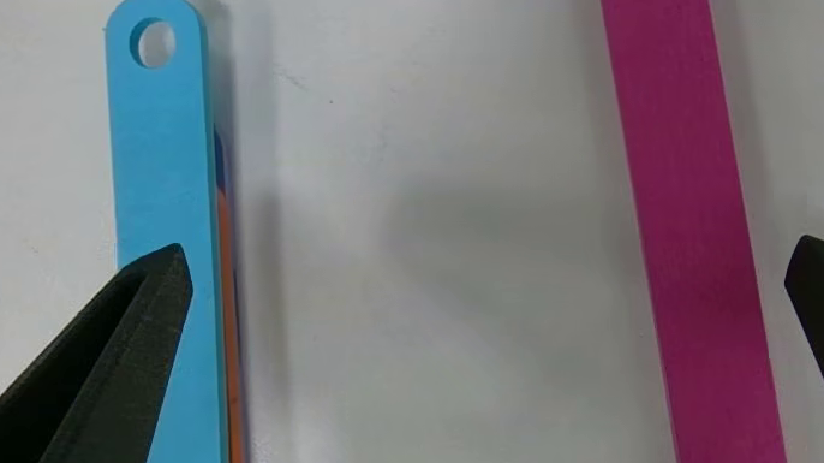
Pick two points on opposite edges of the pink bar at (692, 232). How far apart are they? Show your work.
Physical size: about 1.8 cm
Endpoints: (641, 241), (747, 224)
Size in the image = sqrt((747 - 641)^2 + (241 - 224)^2) = 107 px
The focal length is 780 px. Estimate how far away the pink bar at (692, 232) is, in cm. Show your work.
Depth = focal length * physical size / size in the image = 780 * 1.8 / 107 = 13.1 cm
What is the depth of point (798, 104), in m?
0.138
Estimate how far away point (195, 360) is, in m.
0.149
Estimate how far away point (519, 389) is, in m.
0.149
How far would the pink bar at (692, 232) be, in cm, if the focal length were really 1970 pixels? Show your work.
Depth = focal length * physical size / size in the image = 1970 * 1.8 / 107 = 33.1 cm
